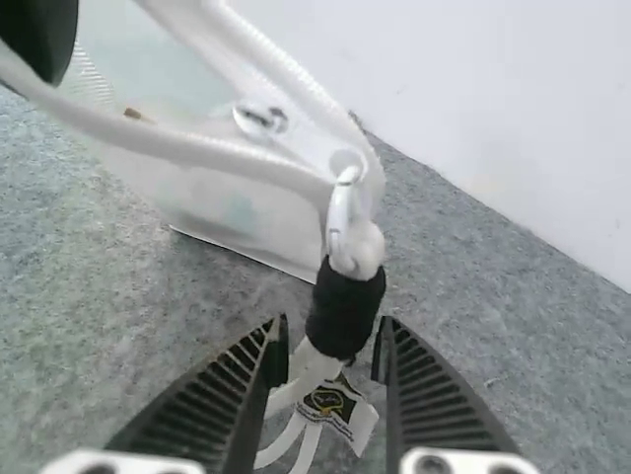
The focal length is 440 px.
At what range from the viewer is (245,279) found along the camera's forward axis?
271 millimetres

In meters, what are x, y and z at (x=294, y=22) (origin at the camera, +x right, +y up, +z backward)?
(-0.035, 0.241, -0.500)

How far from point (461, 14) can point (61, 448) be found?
0.401 meters

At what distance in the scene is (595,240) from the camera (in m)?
0.354

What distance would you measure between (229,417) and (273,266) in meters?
0.195

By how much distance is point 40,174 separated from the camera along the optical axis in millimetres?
307

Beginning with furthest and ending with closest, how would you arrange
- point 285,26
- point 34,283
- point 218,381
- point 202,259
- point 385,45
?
point 285,26 → point 385,45 → point 202,259 → point 34,283 → point 218,381

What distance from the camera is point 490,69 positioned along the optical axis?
1.217ft

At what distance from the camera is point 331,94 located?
49.3 centimetres

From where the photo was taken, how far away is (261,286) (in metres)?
0.270

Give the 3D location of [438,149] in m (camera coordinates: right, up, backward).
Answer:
(0.108, 0.084, -0.425)

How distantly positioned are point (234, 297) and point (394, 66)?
0.290 m

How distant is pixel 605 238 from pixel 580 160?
0.210 ft

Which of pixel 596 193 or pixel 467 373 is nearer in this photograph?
pixel 467 373

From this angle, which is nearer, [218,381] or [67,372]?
[218,381]

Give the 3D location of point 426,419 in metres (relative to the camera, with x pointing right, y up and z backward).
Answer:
(0.020, -0.036, -0.088)

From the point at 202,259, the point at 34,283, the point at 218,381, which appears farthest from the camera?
the point at 202,259

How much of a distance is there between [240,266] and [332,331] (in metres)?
0.166

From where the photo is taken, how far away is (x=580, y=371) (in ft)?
0.896

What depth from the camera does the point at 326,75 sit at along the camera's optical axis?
491mm

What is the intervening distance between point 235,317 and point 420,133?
0.275 m

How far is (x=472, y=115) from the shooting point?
0.392m

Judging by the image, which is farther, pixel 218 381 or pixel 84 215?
pixel 84 215
